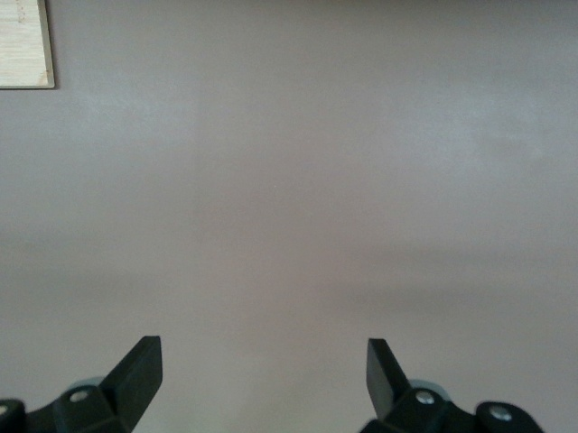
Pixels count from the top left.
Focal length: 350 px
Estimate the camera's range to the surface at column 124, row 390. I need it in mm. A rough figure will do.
117 millimetres

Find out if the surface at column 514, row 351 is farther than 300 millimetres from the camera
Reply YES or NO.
YES

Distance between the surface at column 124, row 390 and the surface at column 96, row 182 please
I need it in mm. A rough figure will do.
527 millimetres

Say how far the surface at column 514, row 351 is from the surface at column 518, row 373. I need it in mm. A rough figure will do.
48 millimetres

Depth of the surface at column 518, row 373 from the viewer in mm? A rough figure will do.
642 millimetres

